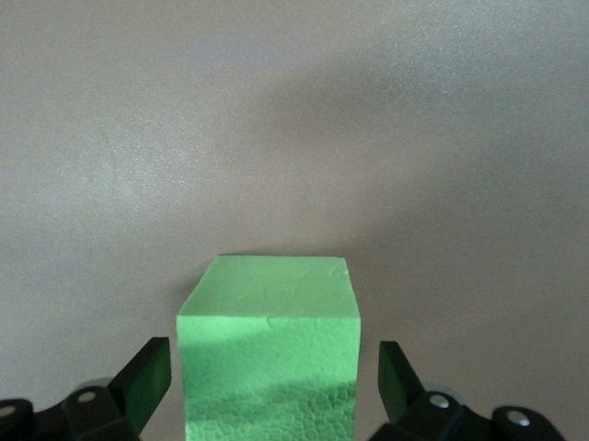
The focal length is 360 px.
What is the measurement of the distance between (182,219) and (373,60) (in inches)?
4.31

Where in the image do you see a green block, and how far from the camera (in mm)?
(269, 353), 116 mm

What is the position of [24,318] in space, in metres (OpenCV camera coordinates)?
(-0.136, 0.047, 0.177)

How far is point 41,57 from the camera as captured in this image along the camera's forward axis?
0.486ft

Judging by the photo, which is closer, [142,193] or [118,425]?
[118,425]

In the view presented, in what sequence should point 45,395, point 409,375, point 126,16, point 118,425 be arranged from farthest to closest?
point 45,395
point 126,16
point 409,375
point 118,425

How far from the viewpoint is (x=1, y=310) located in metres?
0.175

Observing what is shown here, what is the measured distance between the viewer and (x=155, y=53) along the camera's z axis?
0.148 meters

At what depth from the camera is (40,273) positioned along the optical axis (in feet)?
0.561

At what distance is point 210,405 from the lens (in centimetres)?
12.0

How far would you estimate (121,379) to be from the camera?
0.108m

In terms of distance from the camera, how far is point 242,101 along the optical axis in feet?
0.502

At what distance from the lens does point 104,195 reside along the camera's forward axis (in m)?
0.162

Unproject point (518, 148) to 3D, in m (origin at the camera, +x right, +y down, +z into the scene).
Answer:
(0.100, -0.034, 0.159)

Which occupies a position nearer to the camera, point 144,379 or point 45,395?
point 144,379

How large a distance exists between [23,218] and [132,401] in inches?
4.38

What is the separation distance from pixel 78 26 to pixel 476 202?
188 mm
